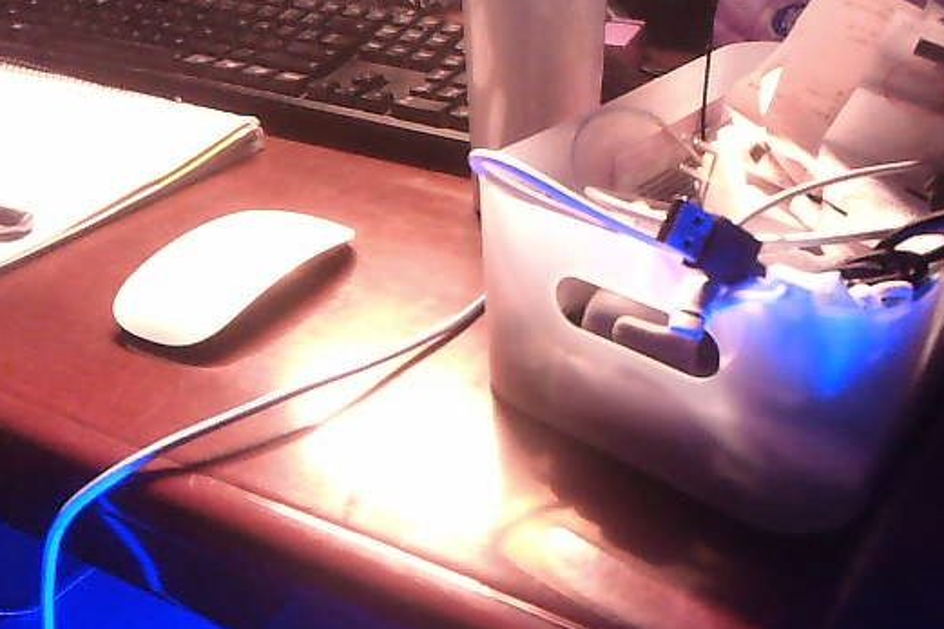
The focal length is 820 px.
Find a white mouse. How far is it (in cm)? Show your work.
Pixel: (231, 274)
Edges: (129, 332), (316, 217)
Span in the image = sqrt((316 - 129)^2 + (332 - 217)^2) = 220 px
Physical span ≈ 10.5 cm
Depth = focal length * physical span / span in the image = 820 * 10.5 / 220 = 39.1 cm
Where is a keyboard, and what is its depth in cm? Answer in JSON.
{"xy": [238, 38], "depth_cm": 58.5}
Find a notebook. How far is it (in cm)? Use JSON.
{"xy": [75, 149], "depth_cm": 48.0}
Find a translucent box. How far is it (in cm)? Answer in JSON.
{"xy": [765, 392], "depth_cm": 23.4}
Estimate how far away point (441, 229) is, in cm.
42.3
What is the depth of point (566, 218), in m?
0.243
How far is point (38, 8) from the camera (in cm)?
65.2
